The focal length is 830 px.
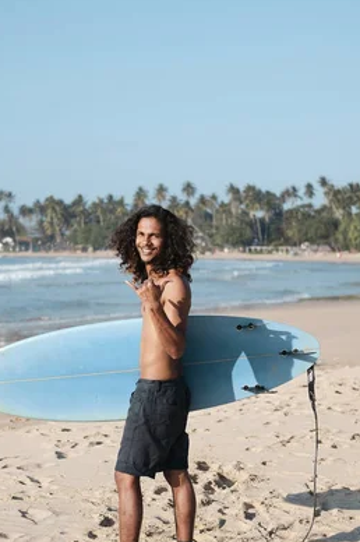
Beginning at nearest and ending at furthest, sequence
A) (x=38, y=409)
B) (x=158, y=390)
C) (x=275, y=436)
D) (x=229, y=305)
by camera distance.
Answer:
(x=158, y=390) < (x=38, y=409) < (x=275, y=436) < (x=229, y=305)

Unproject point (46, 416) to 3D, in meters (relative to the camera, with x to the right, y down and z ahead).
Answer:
(-0.70, 0.77, 4.31)

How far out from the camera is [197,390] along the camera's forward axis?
4083 millimetres

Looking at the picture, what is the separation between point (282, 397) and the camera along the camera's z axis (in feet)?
26.3

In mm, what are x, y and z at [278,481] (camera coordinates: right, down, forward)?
(615, 1313, 5166)

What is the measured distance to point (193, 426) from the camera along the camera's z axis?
22.4 ft

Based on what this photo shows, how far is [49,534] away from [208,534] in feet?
2.65

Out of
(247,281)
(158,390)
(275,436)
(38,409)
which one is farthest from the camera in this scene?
(247,281)

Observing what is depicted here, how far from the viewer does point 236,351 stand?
4241 millimetres

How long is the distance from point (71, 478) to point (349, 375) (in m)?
5.10

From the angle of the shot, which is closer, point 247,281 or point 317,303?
point 317,303

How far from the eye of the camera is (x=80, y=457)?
579cm

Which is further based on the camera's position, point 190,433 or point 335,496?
point 190,433

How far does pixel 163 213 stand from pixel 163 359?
0.63 m

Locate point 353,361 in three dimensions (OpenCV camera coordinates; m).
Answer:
(2.43, 1.26, 11.66)

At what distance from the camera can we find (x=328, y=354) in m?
12.4

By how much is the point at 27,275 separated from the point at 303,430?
127ft

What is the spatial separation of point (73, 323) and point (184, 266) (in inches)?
552

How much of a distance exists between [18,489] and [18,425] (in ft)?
8.28

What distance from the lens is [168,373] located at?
11.1 feet

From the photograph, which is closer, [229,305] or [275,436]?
[275,436]

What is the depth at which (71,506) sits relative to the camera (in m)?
4.61

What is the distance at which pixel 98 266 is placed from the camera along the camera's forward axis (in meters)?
64.8
